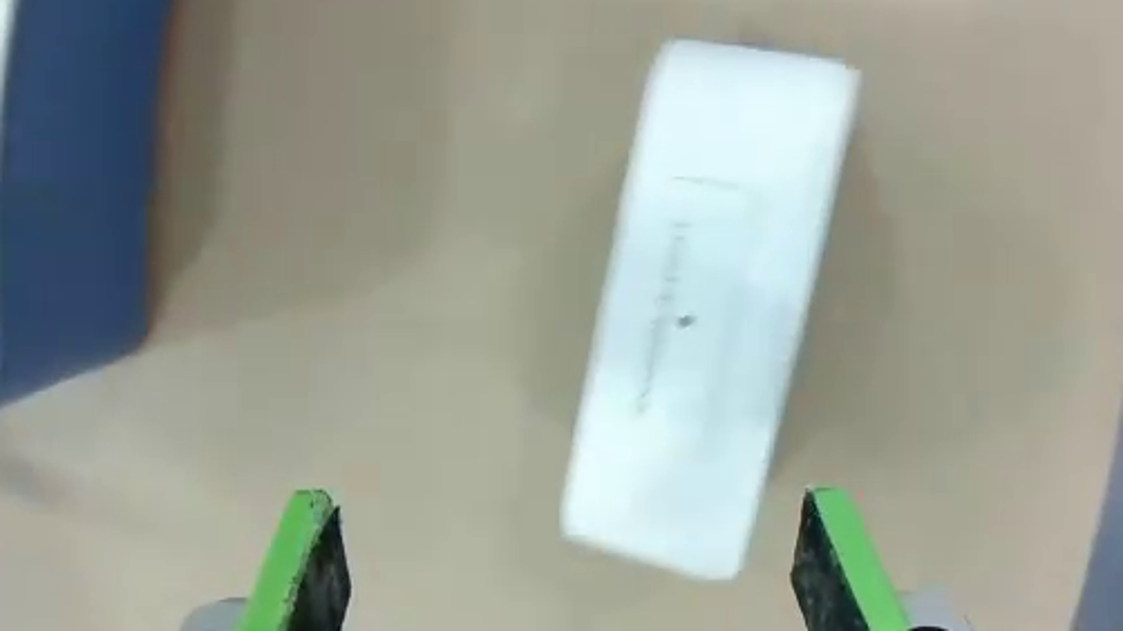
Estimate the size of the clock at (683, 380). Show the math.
Physical size ≈ 12.6 cm
Opposite edges: (640, 562), (762, 50)
Size in the image = sqrt((762 - 640)^2 + (562 - 50)^2) = 526 px
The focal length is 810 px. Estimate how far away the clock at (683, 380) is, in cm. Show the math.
Depth = focal length * physical size / size in the image = 810 * 12.6 / 526 = 19.4 cm
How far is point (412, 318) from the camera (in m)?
0.28
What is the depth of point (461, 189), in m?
0.27
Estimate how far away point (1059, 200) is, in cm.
23.9
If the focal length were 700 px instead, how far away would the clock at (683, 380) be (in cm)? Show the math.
Depth = focal length * physical size / size in the image = 700 * 12.6 / 526 = 16.8 cm
